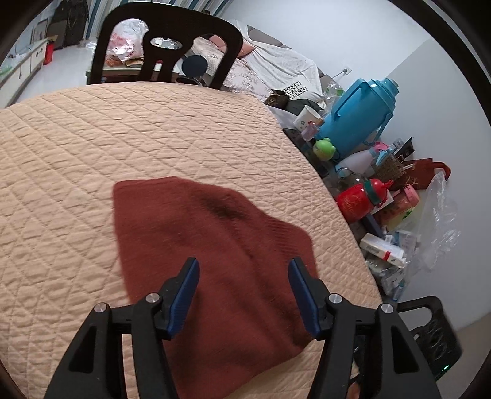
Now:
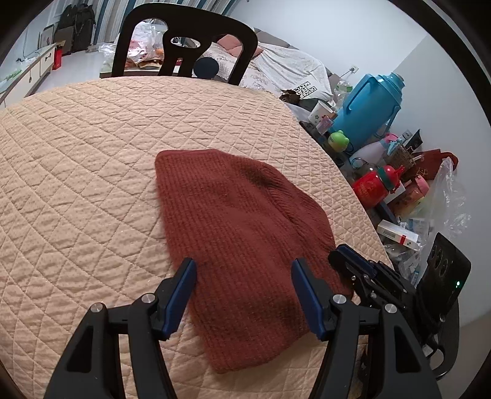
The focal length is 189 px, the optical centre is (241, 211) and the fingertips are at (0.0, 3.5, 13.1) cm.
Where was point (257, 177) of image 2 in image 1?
[218, 208]
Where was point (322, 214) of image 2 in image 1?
[299, 236]
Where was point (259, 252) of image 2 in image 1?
[211, 298]
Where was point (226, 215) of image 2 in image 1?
[177, 257]
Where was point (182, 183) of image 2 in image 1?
[135, 223]
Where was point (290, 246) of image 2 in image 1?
[248, 288]
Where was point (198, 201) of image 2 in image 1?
[150, 244]
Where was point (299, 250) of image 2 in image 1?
[259, 291]
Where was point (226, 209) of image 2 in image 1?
[179, 250]
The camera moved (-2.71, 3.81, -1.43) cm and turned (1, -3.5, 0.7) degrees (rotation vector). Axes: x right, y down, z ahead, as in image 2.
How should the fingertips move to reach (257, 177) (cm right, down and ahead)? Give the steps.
Match in image 1: (218, 208)
Lens distortion: small
Without the rotation = (218, 208) rotated by (-1, 3.5, -0.7) degrees = (230, 212)
Shift in y = 212 - 177 = 35 px
Pixels from centre = 212 - 211 = 1 px
Depth = (focal length × move down - pixels from centre × move ahead) / shift = (189 × 3.81 - 1 × (-1.43)) / 35 = (720.09 - (-1.43)) / 35 = 721.52 / 35 = 20.6 cm
Right of the camera = (x - centre x) × depth / focal length = (257 - 241) × 20.6 / 189 = 1.7 cm
Down from the camera = (y - centre y) × depth / focal length = (177 - 211) × 20.6 / 189 = -3.7 cm
Offset = (right, down, depth) - fingertips = (1.7, -3.7, 20.6) - (0.0, 3.5, 13.1) = (1.7, -7.2, 7.5) cm
Is that point where the fingertips would close? no
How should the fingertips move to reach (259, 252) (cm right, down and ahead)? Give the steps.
Match in image 1: (211, 298)
Lens distortion: too large to triangulate
Depth by eye ≈ 14.4 cm
Right of the camera = (x - centre x) × depth / focal length = (259 - 241) × 14.4 / 189 = 1.4 cm
Down from the camera = (y - centre y) × depth / focal length = (252 - 211) × 14.4 / 189 = 3.1 cm
Offset = (right, down, depth) - fingertips = (1.4, 3.1, 14.4) - (0.0, 3.5, 13.1) = (1.4, -0.4, 1.3) cm
Is that point where the fingertips would close? maybe
